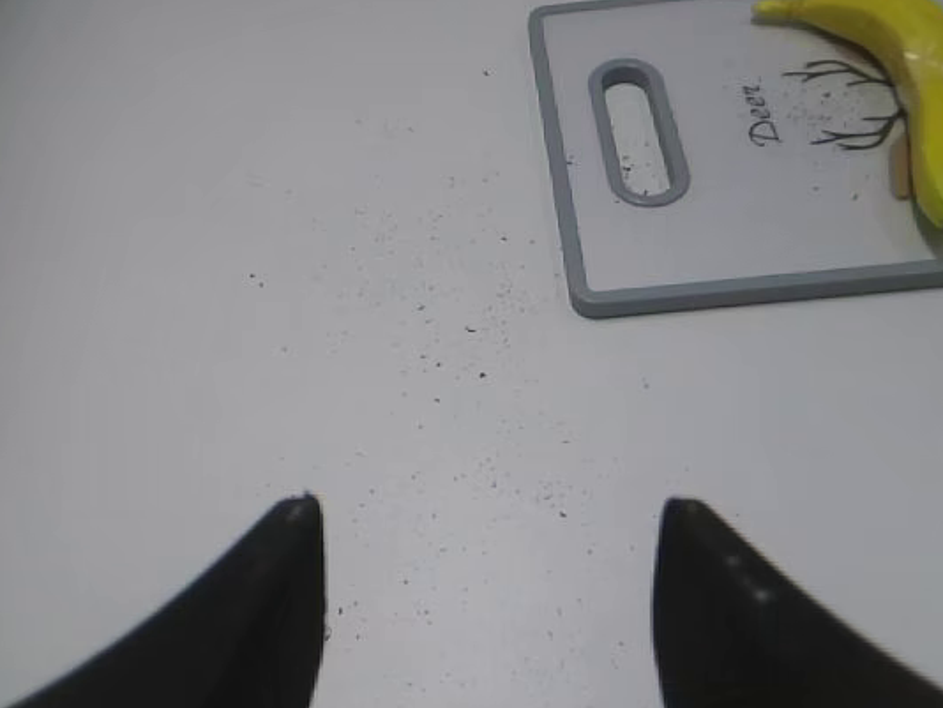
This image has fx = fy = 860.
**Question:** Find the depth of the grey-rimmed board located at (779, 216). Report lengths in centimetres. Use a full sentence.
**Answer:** The grey-rimmed board is at a depth of 41.7 centimetres.

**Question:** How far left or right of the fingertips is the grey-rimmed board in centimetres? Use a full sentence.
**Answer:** With respect to the gripper tips, the lateral displacement of the grey-rimmed board is 14.3 centimetres to the right.

